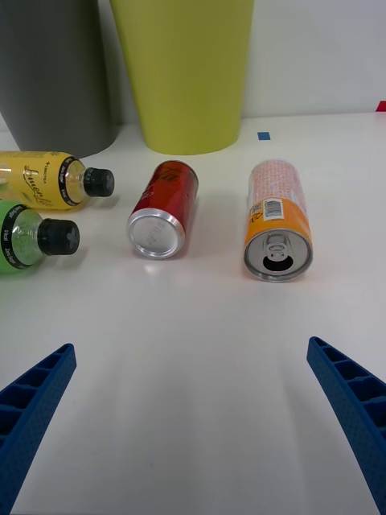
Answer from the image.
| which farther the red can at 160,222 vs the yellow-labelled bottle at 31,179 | The yellow-labelled bottle |
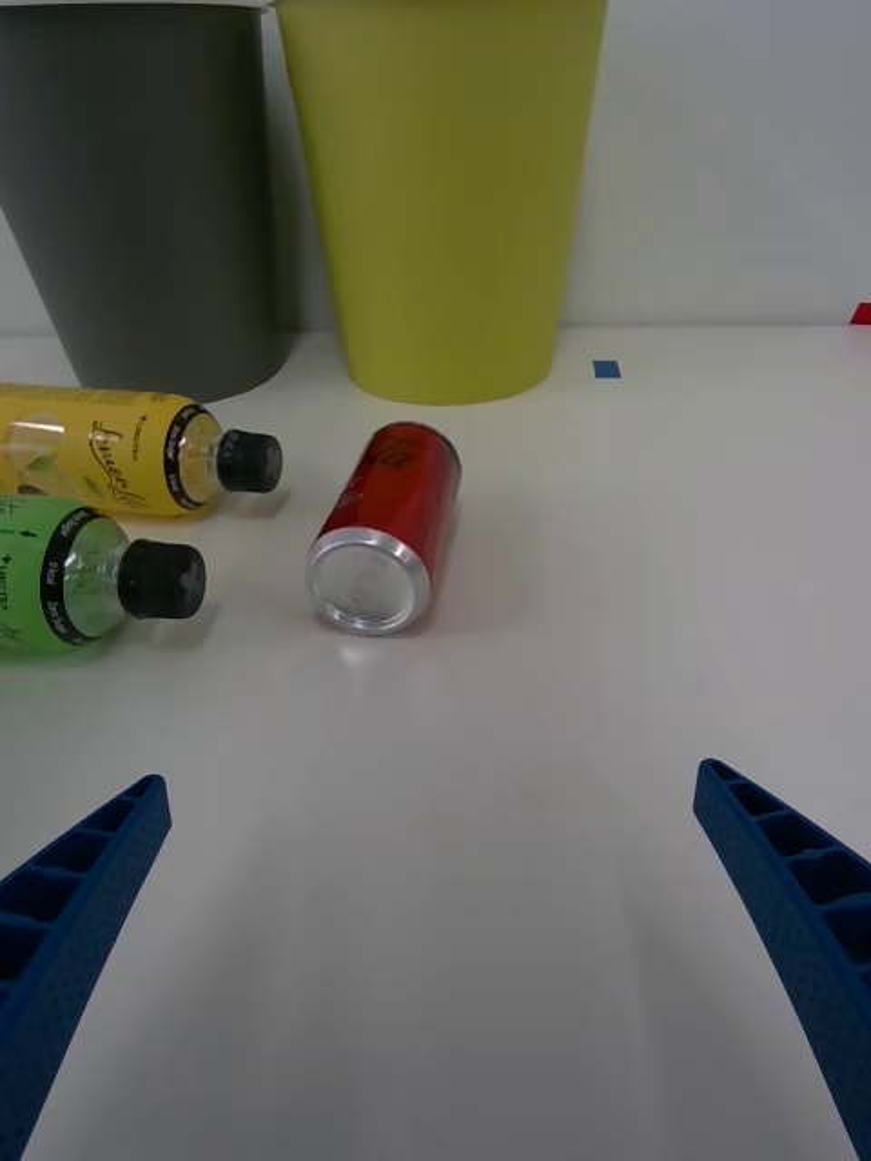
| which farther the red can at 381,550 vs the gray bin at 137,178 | The gray bin |
